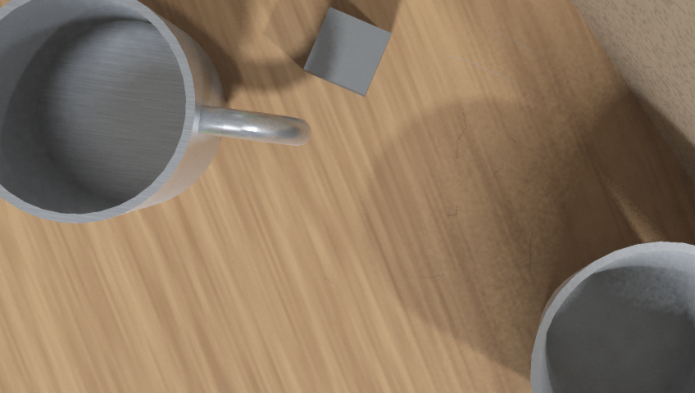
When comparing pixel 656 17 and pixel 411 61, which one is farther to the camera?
pixel 411 61

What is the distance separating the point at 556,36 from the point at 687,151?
70 mm

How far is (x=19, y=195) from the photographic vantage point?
47.9 centimetres

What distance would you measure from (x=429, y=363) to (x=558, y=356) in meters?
0.052

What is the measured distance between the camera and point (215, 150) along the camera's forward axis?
578mm

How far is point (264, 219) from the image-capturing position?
1.921 feet

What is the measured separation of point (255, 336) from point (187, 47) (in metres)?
0.142

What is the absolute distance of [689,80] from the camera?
1.587 feet

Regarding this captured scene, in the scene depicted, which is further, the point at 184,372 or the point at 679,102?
the point at 184,372

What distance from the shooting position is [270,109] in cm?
58.4

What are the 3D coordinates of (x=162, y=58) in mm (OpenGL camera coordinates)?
(-74, 55, -579)

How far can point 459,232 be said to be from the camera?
58.5 cm

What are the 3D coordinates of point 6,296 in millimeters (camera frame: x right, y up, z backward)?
(-137, -40, -587)

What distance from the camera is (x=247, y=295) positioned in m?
0.587

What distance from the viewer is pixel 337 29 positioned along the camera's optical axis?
55.7 centimetres

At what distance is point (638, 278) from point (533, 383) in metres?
0.104

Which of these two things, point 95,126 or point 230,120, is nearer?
point 230,120
